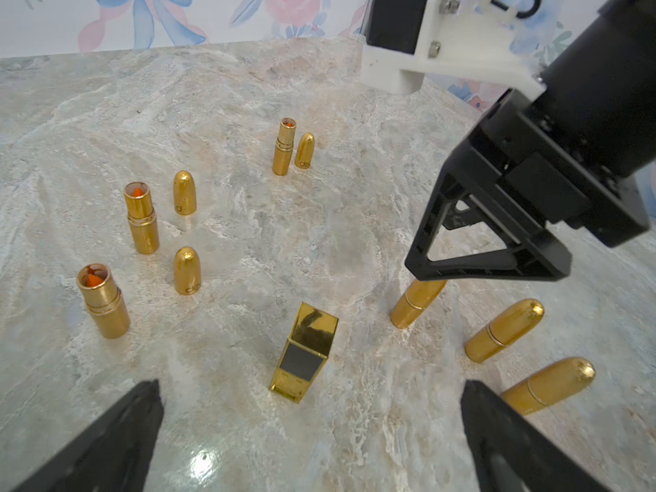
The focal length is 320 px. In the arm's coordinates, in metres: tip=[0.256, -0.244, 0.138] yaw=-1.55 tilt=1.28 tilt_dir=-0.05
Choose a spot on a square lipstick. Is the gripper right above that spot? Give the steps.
Square lipstick: at (303, 355)
Where the gripper would land: (265, 475)
Error right in the picture: about 0.009 m
Error up in the picture: about 0.039 m
Picture right, in the arm's axes = (cos(yaw), sin(yaw)) = (cos(-1.55), sin(-1.55)) = (0.021, -1.000)
Picture up, in the arm's axes = (-sin(yaw), cos(yaw)) = (1.000, 0.021)
Move = error right * picture right + error up * picture up = 0.009 * (0.021, -1.000) + 0.039 * (1.000, 0.021) = (0.039, -0.008) m
New position = tip + move = (0.256, -0.244) + (0.039, -0.008) = (0.295, -0.252) m
Distance to move = sqrt(0.039^2 + (-0.008)^2) = 0.040 m
Lined up (within 0.02 m)? 0.040 >= 0.02, so no
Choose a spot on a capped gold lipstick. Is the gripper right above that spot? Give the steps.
Capped gold lipstick: at (414, 305)
Where the gripper would land: (265, 475)
Error right in the picture: about 0.104 m
Error up in the picture: about 0.098 m
Picture right, in the arm's axes = (cos(yaw), sin(yaw)) = (cos(-1.55), sin(-1.55)) = (0.021, -1.000)
Picture up, in the arm's axes = (-sin(yaw), cos(yaw)) = (1.000, 0.021)
Move = error right * picture right + error up * picture up = 0.104 * (0.021, -1.000) + 0.098 * (1.000, 0.021) = (0.100, -0.102) m
New position = tip + move = (0.256, -0.244) + (0.100, -0.102) = (0.356, -0.346) m
Distance to move = sqrt(0.100^2 + (-0.102)^2) = 0.143 m
Lined up (within 0.02 m)? 0.143 >= 0.02, so no
